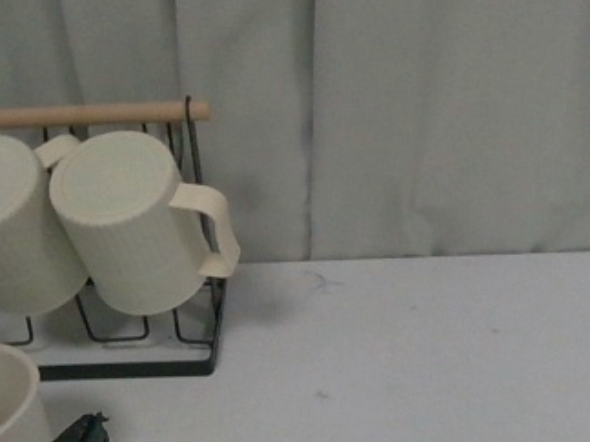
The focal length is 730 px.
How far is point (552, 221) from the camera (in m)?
0.612
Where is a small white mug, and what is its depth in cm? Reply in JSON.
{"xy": [128, 211], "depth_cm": 40.5}
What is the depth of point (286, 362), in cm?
51.5
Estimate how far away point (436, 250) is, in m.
0.630
